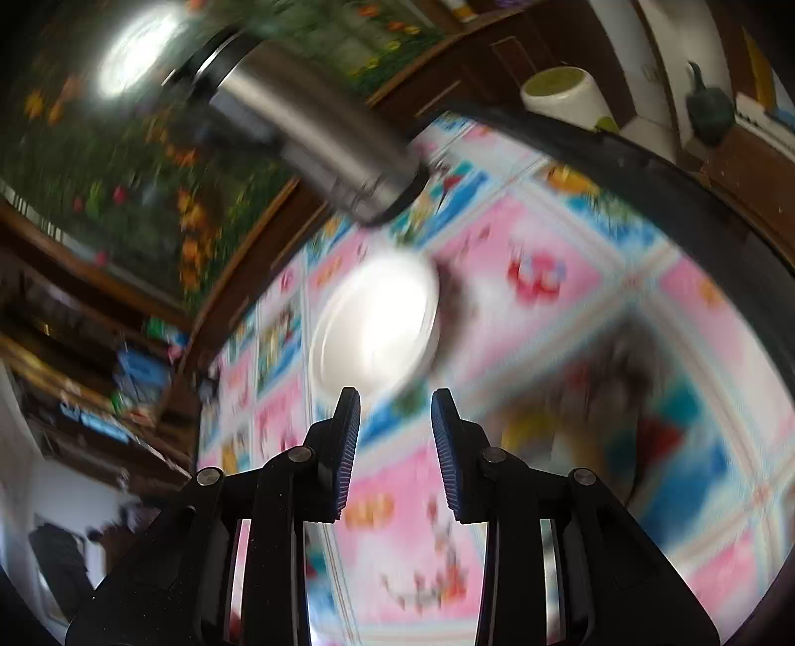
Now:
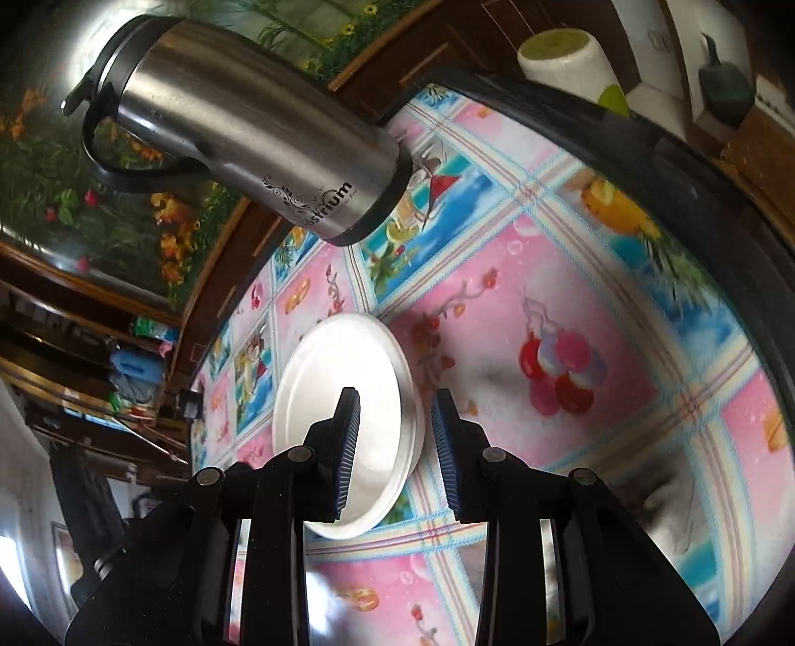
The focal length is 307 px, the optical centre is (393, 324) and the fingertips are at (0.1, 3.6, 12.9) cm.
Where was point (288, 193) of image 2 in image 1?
[337, 179]
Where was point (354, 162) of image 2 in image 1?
[387, 162]
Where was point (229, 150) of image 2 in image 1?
[296, 140]
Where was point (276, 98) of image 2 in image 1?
[332, 106]
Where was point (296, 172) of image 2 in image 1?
[344, 164]
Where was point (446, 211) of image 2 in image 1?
[454, 198]
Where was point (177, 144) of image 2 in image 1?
[256, 131]
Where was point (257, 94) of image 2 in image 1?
[319, 101]
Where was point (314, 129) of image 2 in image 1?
[359, 134]
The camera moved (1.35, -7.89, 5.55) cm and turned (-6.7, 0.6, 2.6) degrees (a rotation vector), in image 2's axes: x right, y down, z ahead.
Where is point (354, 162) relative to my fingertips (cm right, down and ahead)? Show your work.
Match in image 1: (387, 162)
Lens distortion: too large to triangulate
Estimated depth ~ 21.8 cm
Right of the camera ~ -3.1 cm
Down from the camera ~ -12.9 cm
Offset = (right, down, depth) - fingertips = (-3.1, -12.9, 21.8) - (0.1, 3.6, 12.9) = (-3.2, -16.5, 8.9) cm
Between the fingers? no
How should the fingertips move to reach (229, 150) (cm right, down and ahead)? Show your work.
Match in image 1: (296, 140)
Lens distortion: too large to triangulate
Estimated depth ~ 17.6 cm
Right of the camera ~ -12.1 cm
Down from the camera ~ -12.9 cm
Offset = (right, down, depth) - fingertips = (-12.1, -12.9, 17.6) - (0.1, 3.6, 12.9) = (-12.2, -16.5, 4.7) cm
Between the fingers? no
